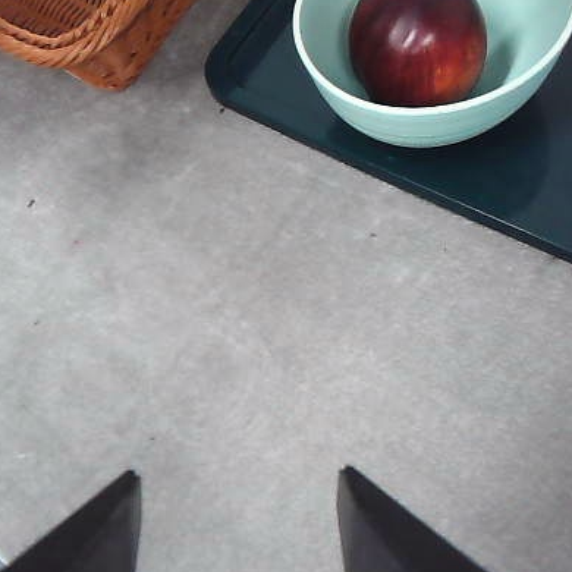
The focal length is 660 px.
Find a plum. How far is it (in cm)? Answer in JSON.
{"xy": [415, 43], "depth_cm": 28.3}
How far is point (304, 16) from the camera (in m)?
0.301
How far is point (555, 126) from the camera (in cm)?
31.0
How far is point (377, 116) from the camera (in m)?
0.270
